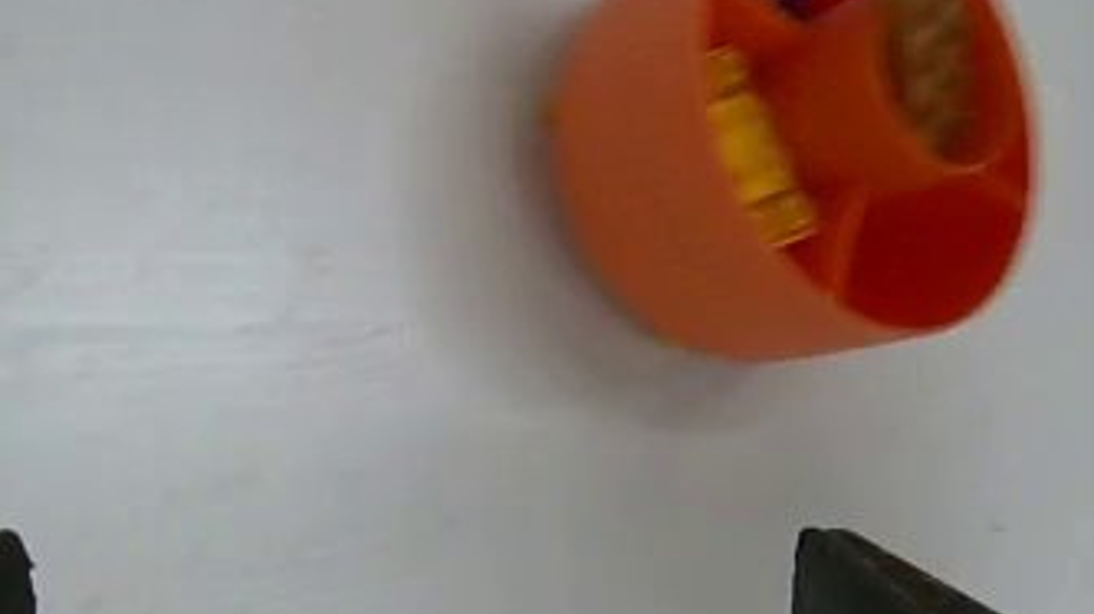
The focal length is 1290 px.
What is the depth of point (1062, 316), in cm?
58.3
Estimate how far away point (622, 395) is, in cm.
44.9
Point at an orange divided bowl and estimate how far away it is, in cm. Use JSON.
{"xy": [914, 251], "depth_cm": 45.1}
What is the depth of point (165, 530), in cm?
36.1
